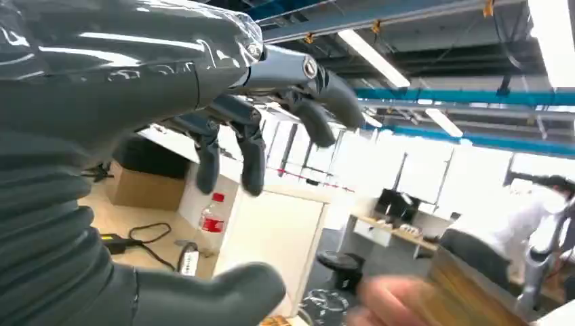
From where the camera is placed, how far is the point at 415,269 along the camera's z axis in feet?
7.535

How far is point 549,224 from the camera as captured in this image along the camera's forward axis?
1.406 meters

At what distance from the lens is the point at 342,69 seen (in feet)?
14.311

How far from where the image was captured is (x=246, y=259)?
0.476 metres
